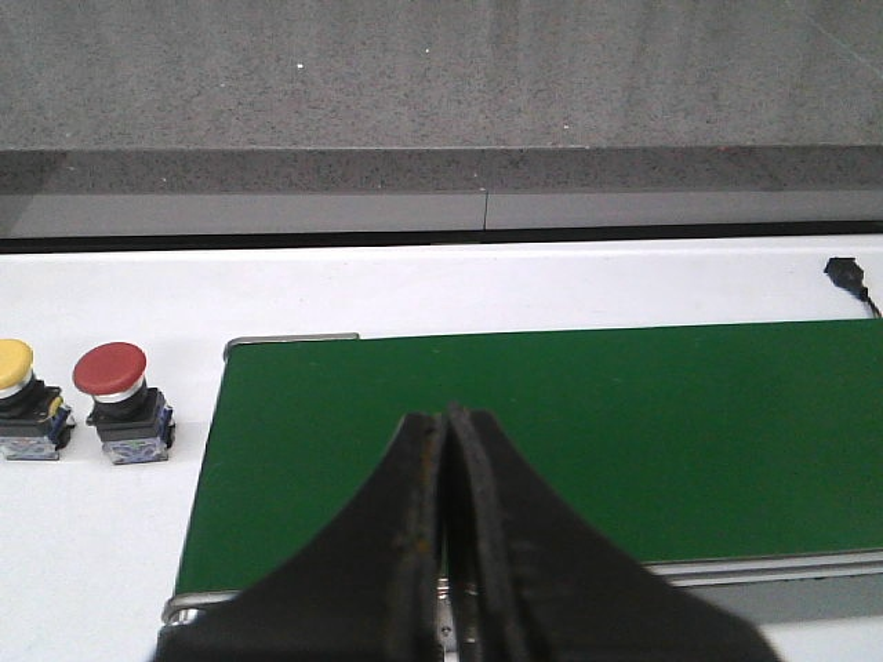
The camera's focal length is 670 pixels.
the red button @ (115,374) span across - 38 millimeters.
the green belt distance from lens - 355 millimeters.
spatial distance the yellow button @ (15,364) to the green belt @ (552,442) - 302 millimeters.
